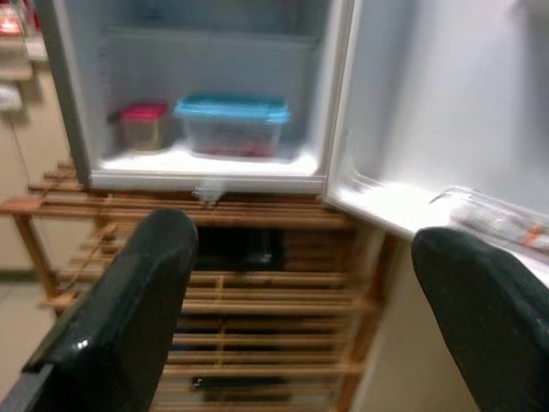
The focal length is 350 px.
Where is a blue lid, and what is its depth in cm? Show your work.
Pixel: (212, 106)
Edge pixels: (178, 104), (288, 111)
Span in the image = √((288 - 178)² + (111 - 104)²) = 110 px
True span ≈ 18.2 cm
Distance = focal length · true span / span in the image = 350 · 18.2 / 110 = 57.9 cm
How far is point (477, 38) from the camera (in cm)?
33.7
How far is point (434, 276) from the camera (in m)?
0.091
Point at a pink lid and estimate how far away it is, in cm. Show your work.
Pixel: (146, 112)
Edge pixels: (122, 112), (165, 112)
Span in the image = 165 - 122 = 43 px
True span ≈ 6.8 cm
Distance = focal length · true span / span in the image = 350 · 6.8 / 43 = 55.3 cm
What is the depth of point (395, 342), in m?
0.684
